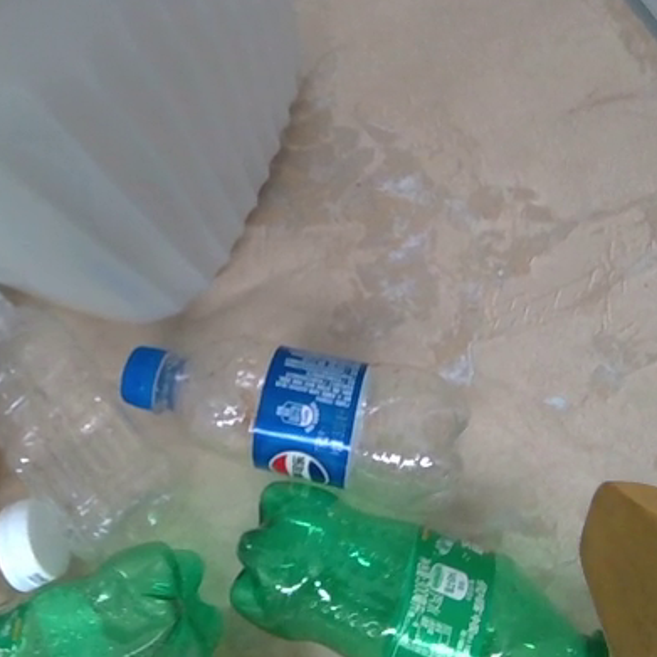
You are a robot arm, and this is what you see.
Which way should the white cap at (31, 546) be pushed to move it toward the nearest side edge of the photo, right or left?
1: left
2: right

1

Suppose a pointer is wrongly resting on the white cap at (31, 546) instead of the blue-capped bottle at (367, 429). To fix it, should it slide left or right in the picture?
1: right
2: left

1

